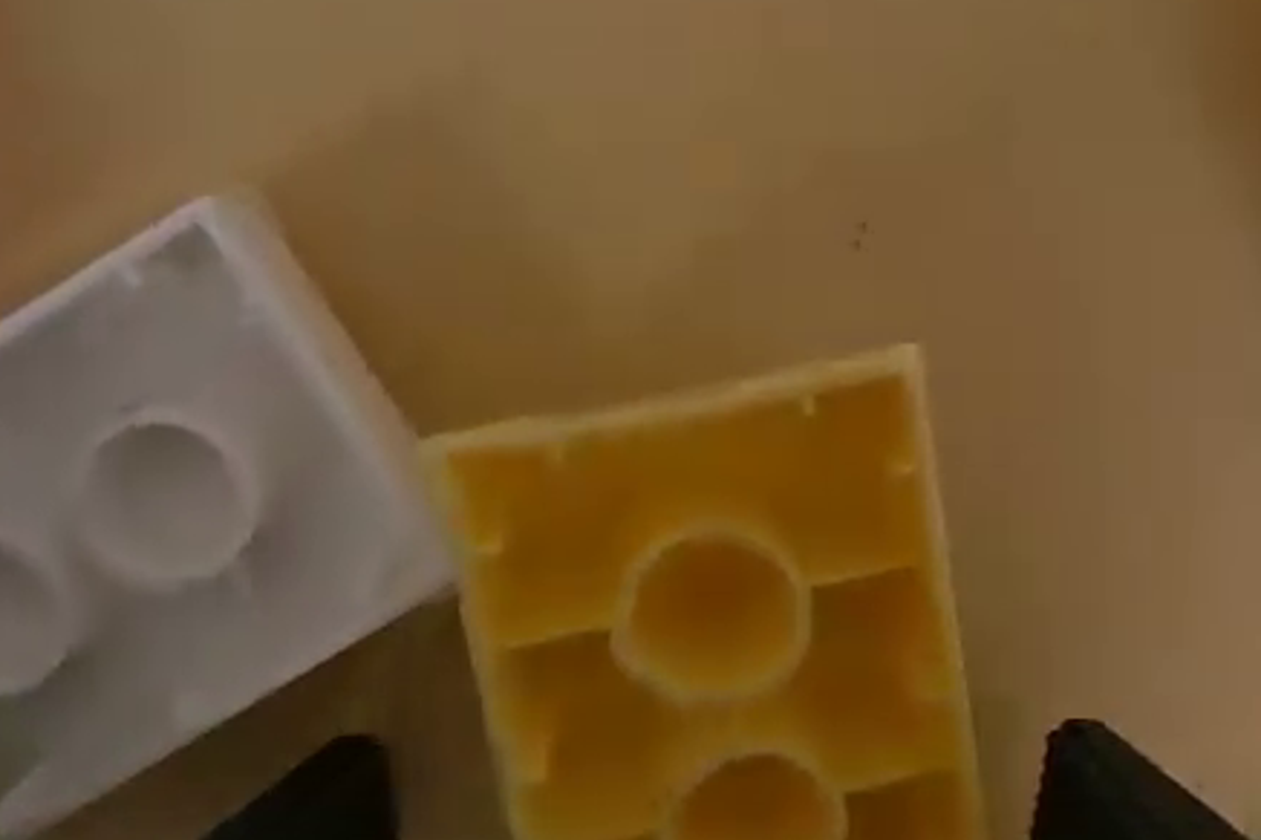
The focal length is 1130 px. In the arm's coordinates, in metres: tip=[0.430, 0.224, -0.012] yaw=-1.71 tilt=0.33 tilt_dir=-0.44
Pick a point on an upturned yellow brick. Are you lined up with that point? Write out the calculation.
Upturned yellow brick: at (725, 691)
Going straight down, the gripper lands at: (720, 792)
Offset right in the image ≈ -0.001 m
Offset up in the image ≈ 0.014 m
Image right, in the arm's axes = (cos(yaw), sin(yaw)) = (cos(-1.71), sin(-1.71)) = (-0.139, -0.990)
Image up, in the arm's axes = (-sin(yaw), cos(yaw)) = (0.990, -0.139)
Move = offset right × image right + offset up × image up = -0.001 × (-0.139, -0.990) + 0.014 × (0.990, -0.139) = (0.014, -0.001) m
Goal = tip + move = (0.430, 0.224) + (0.014, -0.001) = (0.444, 0.223) m
Length of the move = √(0.014² + (-0.001)²) = 0.014 m
Lined up (within 0.02 m)? 0.014 < 0.02, so yes
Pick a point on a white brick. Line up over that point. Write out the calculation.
White brick: at (116, 518)
Going straight down, the gripper lands at: (720, 792)
Offset right in the image ≈ -0.044 m
Offset up in the image ≈ 0.026 m
Image right, in the arm's axes = (cos(yaw), sin(yaw)) = (cos(-1.71), sin(-1.71)) = (-0.139, -0.990)
Image up, in the arm's axes = (-sin(yaw), cos(yaw)) = (0.990, -0.139)
Move = offset right × image right + offset up × image up = -0.044 × (-0.139, -0.990) + 0.026 × (0.990, -0.139) = (0.032, 0.040) m
Goal = tip + move = (0.430, 0.224) + (0.032, 0.040) = (0.462, 0.264) m
Length of the move = √(0.032² + 0.040²) = 0.051 m
Lined up already (within 0.02 m)? 0.051 ≥ 0.02, so no
